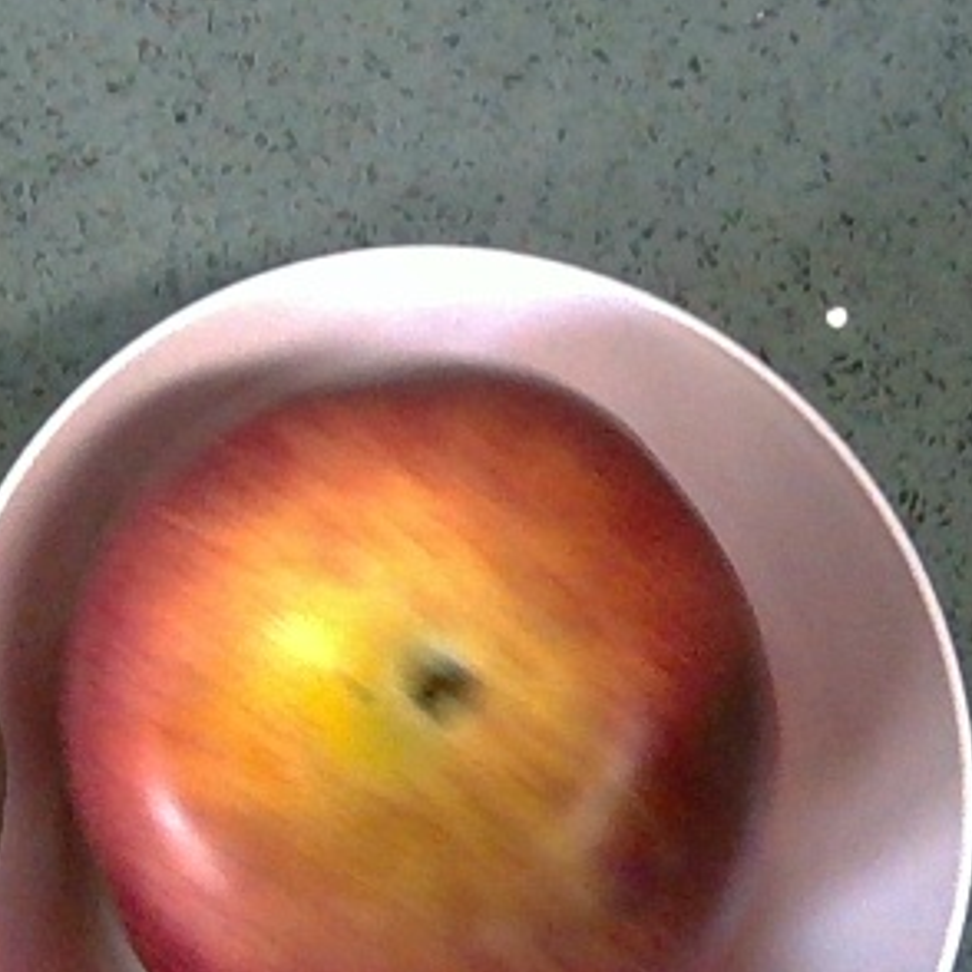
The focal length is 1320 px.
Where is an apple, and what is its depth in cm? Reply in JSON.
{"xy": [414, 695], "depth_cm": 11.5}
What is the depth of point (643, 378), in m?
0.159
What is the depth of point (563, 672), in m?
0.117
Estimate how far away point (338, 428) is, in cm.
12.7
